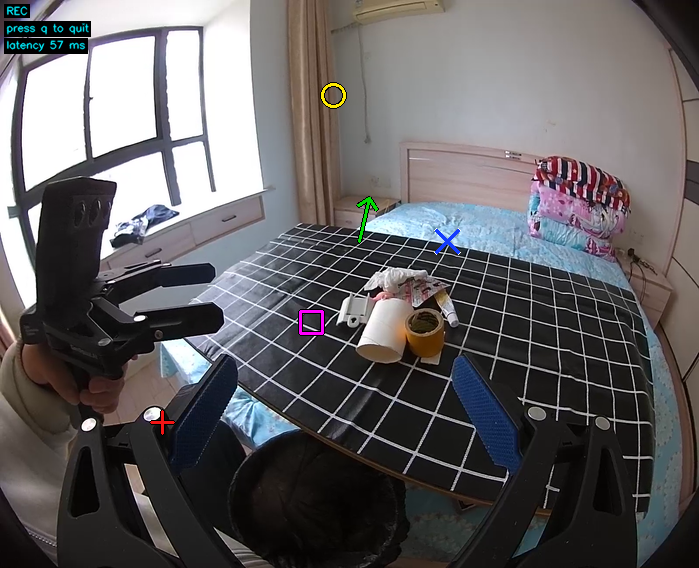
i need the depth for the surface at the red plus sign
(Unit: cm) 6
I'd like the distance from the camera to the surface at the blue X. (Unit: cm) 126
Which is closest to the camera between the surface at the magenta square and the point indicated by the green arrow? surface at the magenta square
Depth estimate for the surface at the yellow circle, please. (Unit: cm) 178
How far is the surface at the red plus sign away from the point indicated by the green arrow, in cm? 232
